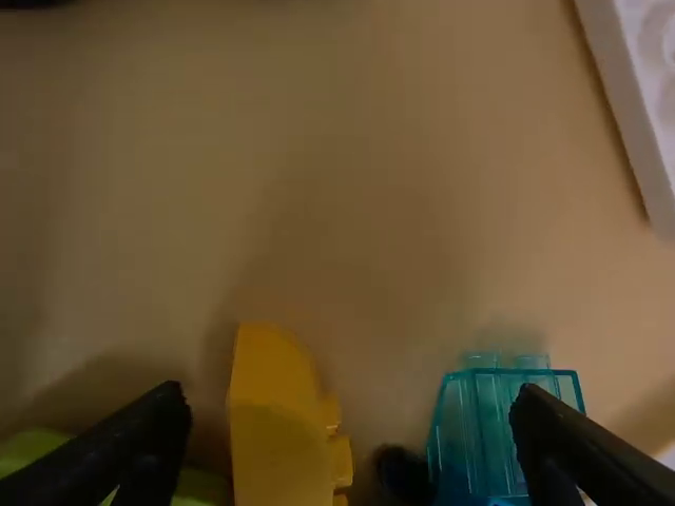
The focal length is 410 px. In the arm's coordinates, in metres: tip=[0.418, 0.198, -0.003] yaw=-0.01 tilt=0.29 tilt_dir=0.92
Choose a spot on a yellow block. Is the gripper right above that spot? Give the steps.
Yellow block: pixel (276, 427)
Where the gripper would land: (337, 370)
Offset right in the image ≈ -0.017 m
Offset up in the image ≈ 0.007 m (measured parallel to the ground, though from here the point appears below the landing spot)
Image right, in the arm's axes = (cos(yaw), sin(yaw)) = (cos(-0.01), sin(-0.01)) = (1.000, -0.010)
Image up, in the arm's axes = (-sin(yaw), cos(yaw)) = (0.010, 1.000)
Move = offset right * image right + offset up * image up = -0.017 * (1.000, -0.010) + 0.007 * (0.010, 1.000) = (-0.017, 0.007) m
Target = tip + move = (0.418, 0.198) + (-0.017, 0.007) = (0.401, 0.205) m
Distance to move = sqrt((-0.017)^2 + 0.007^2) = 0.018 m
Lined up (within 0.02 m)? 0.018 < 0.02, so yes
